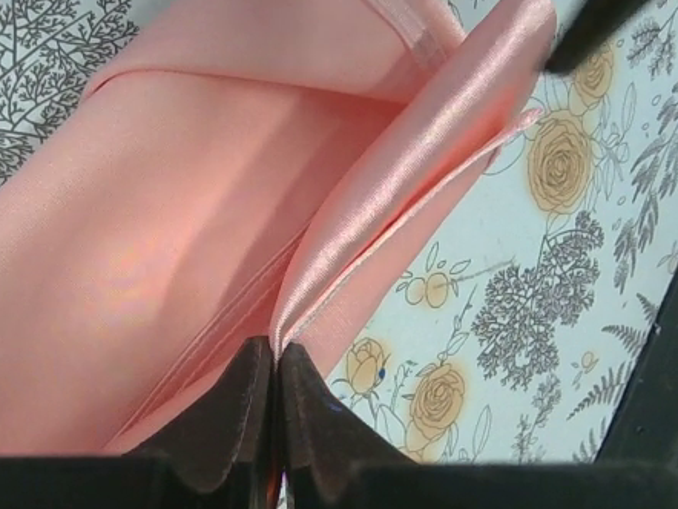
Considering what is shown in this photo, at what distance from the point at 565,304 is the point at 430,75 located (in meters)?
0.139

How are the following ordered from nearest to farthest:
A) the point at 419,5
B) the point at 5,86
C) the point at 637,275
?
the point at 5,86
the point at 419,5
the point at 637,275

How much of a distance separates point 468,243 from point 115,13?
0.141 meters

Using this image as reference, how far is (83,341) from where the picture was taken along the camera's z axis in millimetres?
143

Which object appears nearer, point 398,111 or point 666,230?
point 398,111

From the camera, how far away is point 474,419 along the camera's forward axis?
0.787ft

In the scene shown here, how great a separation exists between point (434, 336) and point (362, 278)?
0.075m

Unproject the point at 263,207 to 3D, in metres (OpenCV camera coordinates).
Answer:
(-0.021, -0.013, 0.167)

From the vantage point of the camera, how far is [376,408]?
0.689 ft

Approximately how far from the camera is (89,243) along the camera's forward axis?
142 millimetres

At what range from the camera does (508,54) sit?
0.506 feet

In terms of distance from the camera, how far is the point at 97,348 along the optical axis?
14.5cm

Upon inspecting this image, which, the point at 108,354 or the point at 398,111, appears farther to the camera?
the point at 398,111

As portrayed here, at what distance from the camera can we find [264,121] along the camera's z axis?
6.47 inches

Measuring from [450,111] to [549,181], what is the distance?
4.41 inches

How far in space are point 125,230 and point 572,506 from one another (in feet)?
0.435

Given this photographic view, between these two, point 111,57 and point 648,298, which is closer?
point 111,57

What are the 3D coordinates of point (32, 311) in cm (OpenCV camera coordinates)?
(-7.2, 1.4, 13.5)

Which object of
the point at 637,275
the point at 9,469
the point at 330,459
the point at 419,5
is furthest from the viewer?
the point at 637,275

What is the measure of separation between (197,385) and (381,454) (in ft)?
0.284

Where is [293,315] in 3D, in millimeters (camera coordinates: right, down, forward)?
(-10, 14, 138)

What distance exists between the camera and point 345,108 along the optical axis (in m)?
0.173

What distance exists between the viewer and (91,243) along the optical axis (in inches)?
5.59
